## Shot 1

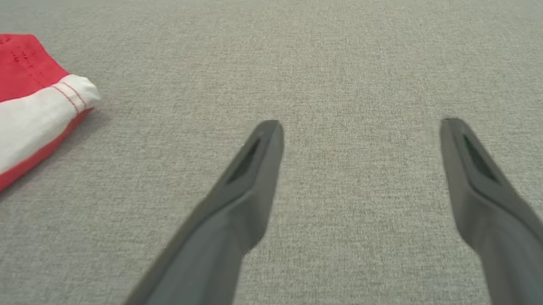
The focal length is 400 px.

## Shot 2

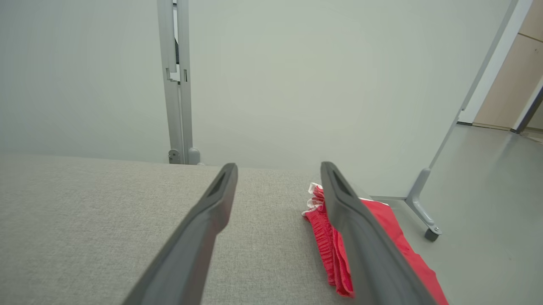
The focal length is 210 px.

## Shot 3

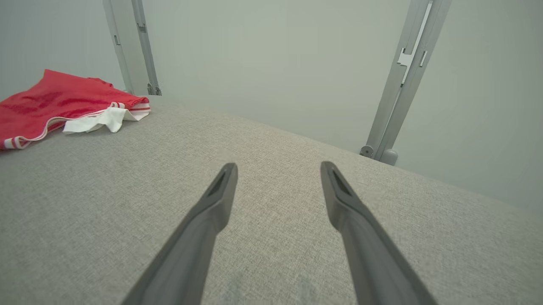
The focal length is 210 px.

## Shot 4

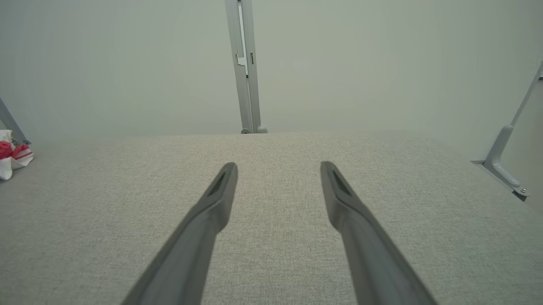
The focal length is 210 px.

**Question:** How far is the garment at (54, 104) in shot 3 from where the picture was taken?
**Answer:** Around 13.0 inches

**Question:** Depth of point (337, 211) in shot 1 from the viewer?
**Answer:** Around 8.0 inches

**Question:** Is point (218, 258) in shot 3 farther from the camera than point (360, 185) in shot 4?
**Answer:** No

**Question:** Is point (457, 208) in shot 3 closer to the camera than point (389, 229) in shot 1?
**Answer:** No

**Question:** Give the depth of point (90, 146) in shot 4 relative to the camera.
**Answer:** Around 17.2 inches

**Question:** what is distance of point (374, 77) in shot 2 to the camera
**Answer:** Around 26.5 inches

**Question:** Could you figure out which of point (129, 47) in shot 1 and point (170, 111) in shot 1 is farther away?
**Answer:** Point (129, 47) in shot 1

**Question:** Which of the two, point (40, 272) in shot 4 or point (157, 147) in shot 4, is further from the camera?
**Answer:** Point (157, 147) in shot 4

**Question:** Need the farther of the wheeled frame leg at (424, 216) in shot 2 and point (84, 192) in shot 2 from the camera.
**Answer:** The wheeled frame leg at (424, 216) in shot 2

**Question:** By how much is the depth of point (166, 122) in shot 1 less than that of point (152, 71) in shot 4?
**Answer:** 13.1 inches

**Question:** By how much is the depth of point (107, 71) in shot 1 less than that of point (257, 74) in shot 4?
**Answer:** 10.6 inches

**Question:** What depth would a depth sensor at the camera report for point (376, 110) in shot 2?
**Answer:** Around 28.8 inches

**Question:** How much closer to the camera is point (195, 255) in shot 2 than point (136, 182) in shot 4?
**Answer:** 10.0 inches

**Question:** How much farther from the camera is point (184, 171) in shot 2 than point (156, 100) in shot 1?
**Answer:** 4.1 inches

